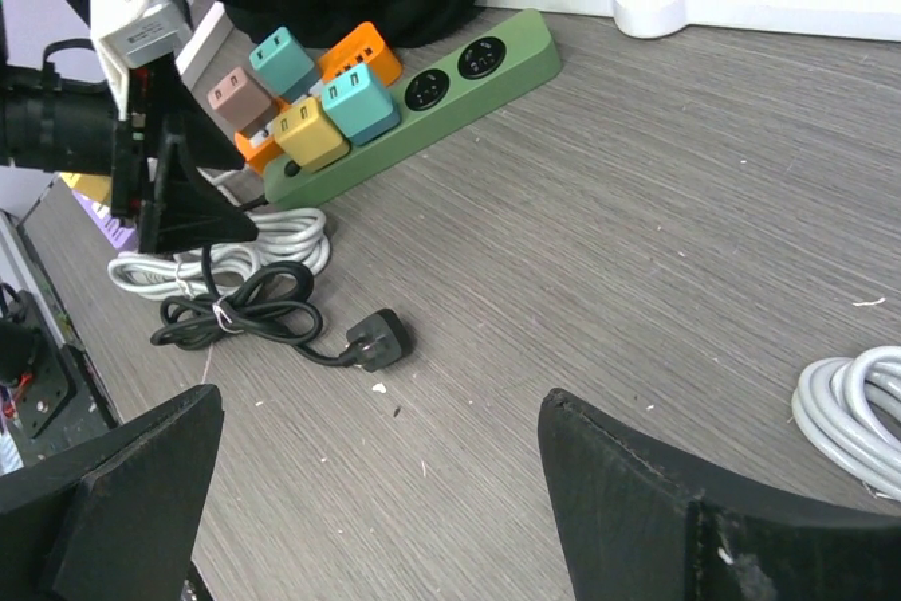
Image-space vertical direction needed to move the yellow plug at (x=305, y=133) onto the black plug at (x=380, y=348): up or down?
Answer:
Down
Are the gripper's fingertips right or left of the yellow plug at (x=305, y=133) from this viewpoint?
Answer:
Right
